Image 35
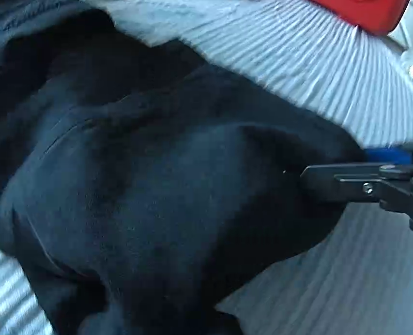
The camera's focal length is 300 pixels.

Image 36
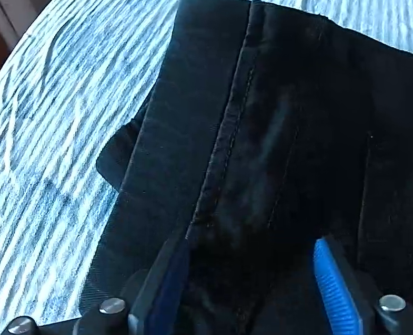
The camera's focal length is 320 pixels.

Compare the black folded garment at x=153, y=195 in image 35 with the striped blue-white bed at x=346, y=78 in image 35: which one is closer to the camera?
The black folded garment.
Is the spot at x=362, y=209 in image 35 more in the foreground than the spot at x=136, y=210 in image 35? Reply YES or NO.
NO.
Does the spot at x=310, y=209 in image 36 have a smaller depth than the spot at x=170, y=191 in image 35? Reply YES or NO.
NO.
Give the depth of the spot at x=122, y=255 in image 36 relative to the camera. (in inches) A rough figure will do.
5 inches.
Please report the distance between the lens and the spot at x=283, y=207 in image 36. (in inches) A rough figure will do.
5 inches.
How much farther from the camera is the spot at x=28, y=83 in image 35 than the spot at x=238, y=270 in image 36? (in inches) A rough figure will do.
3 inches.
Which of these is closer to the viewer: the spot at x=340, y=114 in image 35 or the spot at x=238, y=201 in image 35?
The spot at x=238, y=201 in image 35.
